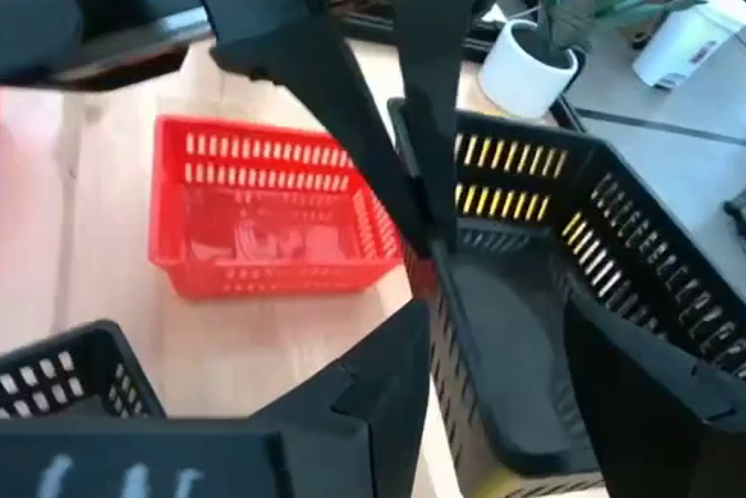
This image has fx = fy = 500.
- Tool tip moves 0.3 m along its heading. Still short of the black basket at (567, 229) afterwards? True or false?
- false
- Is the red basket at (273, 227) beyond where the jaws end up after a 0.3 m advance along their pointing direction? True or false?
- false
- How big is the sideways gap from the hand to the red basket at (273, 227), and which way?
- left: 0.137 m
- From the wrist camera, does the black basket at (567, 229) show up left or right of the gripper?
- right
